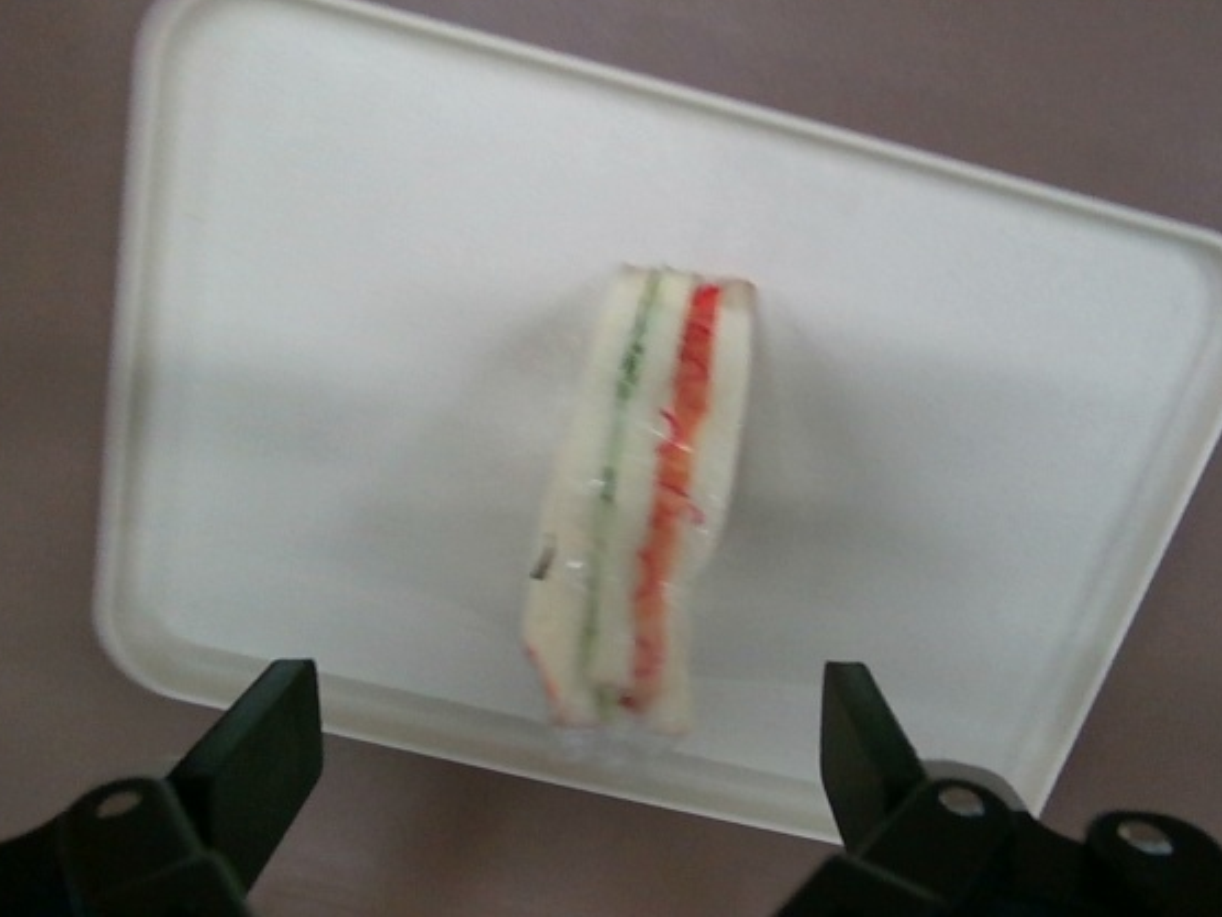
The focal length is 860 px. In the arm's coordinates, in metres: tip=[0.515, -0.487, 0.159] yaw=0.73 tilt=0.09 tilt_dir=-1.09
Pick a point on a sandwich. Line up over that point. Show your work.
Sandwich: at (647, 500)
Going straight down, the gripper lands at: (606, 492)
Offset right in the image ≈ 0.013 m
Offset up in the image ≈ -0.002 m
Image right, in the arm's axes = (cos(yaw), sin(yaw)) = (cos(0.73), sin(0.73)) = (0.745, 0.667)
Image up, in the arm's axes = (-sin(yaw), cos(yaw)) = (-0.667, 0.745)
Move = offset right × image right + offset up × image up = 0.013 × (0.745, 0.667) + (-0.002) × (-0.667, 0.745) = (0.011, 0.007) m
Target = tip + move = (0.515, -0.487) + (0.011, 0.007) = (0.526, -0.480) m
Length of the move = √(0.011² + 0.007²) = 0.013 m
Lined up to begin with (within 0.02 m)? 0.013 < 0.02, so yes
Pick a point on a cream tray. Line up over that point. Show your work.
Cream tray: at (330, 258)
Going straight down, the gripper lands at: (606, 492)
Offset right in the image ≈ -0.097 m
Offset up in the image ≈ 0.067 m
Image right, in the arm's axes = (cos(yaw), sin(yaw)) = (cos(0.73), sin(0.73)) = (0.745, 0.667)
Image up, in the arm's axes = (-sin(yaw), cos(yaw)) = (-0.667, 0.745)
Move = offset right × image right + offset up × image up = -0.097 × (0.745, 0.667) + 0.067 × (-0.667, 0.745) = (-0.117, -0.015) m
Target = tip + move = (0.515, -0.487) + (-0.117, -0.015) = (0.398, -0.502) m
Length of the move = √((-0.117)² + (-0.015)²) = 0.118 m
Lined up to begin with (within 0.02 m)? 0.118 ≥ 0.02, so no
